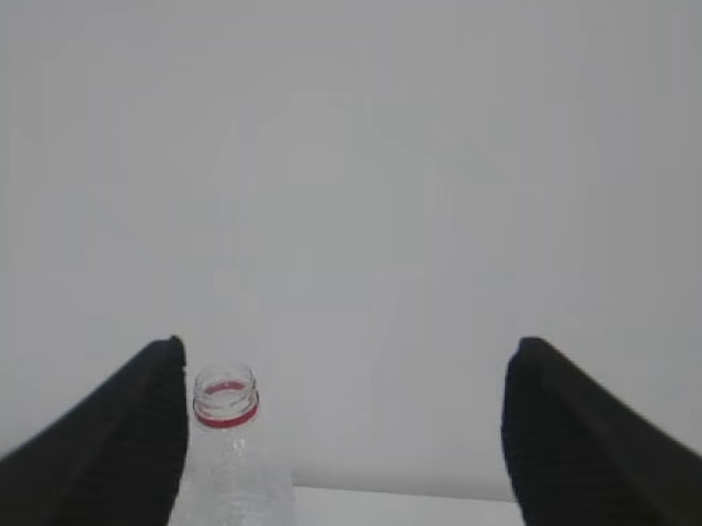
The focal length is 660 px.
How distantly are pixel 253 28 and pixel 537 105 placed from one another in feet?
0.608

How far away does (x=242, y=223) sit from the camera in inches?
18.40

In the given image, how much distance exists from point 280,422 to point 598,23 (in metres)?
0.371

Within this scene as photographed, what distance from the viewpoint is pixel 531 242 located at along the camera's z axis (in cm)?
45.6

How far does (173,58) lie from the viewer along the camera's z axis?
42.0cm

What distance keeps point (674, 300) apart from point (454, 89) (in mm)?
214

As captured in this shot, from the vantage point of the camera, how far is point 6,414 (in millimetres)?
564

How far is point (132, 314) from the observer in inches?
20.06

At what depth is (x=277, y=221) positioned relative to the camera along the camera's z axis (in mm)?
464

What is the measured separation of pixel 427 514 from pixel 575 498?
0.464 meters

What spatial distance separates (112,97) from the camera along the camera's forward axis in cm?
43.5

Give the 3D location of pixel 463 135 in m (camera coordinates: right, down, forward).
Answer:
(0.073, -0.083, 0.427)

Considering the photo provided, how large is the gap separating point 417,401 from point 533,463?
1.389 feet

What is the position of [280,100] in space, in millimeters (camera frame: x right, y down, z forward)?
(-46, -106, 426)

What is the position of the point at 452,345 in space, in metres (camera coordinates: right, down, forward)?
(0.076, 0.061, 0.497)

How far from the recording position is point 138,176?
45.8cm

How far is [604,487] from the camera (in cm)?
8.2

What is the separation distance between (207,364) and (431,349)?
0.175 m
